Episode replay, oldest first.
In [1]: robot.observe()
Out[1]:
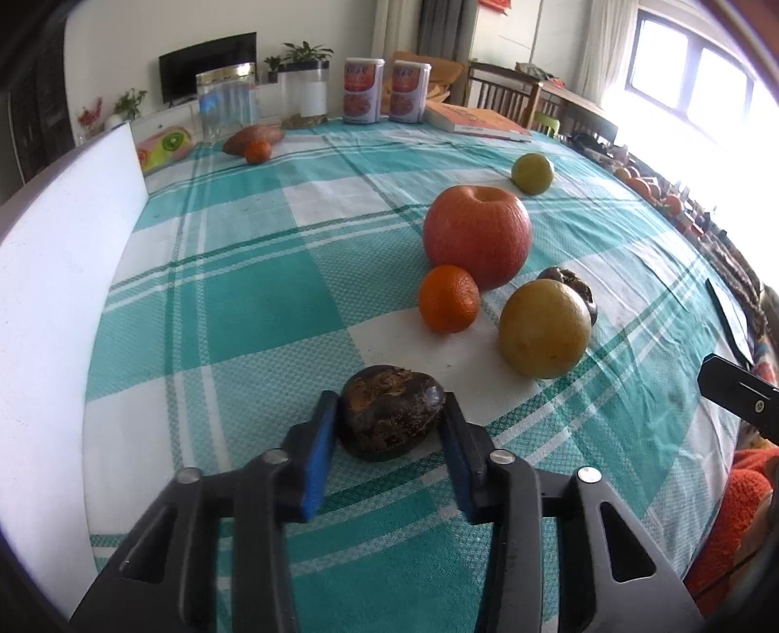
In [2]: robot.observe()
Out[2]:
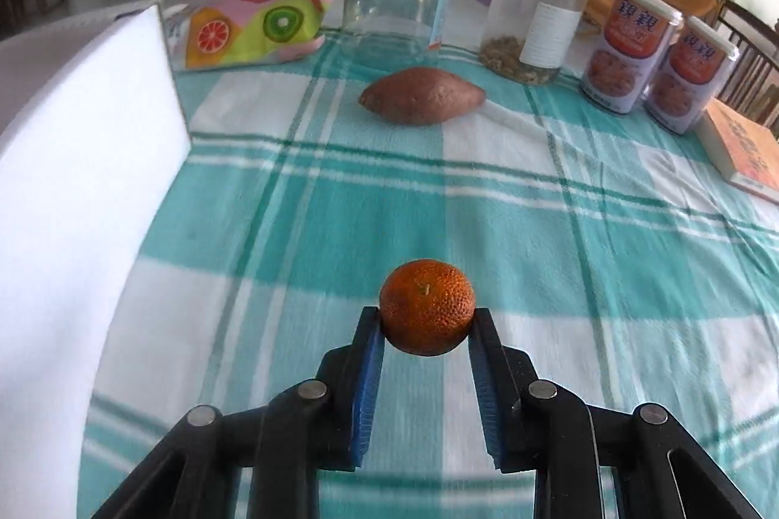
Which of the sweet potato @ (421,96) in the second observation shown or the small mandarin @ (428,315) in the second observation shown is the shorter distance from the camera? small mandarin
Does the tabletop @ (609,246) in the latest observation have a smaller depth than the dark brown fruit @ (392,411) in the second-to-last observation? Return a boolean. False
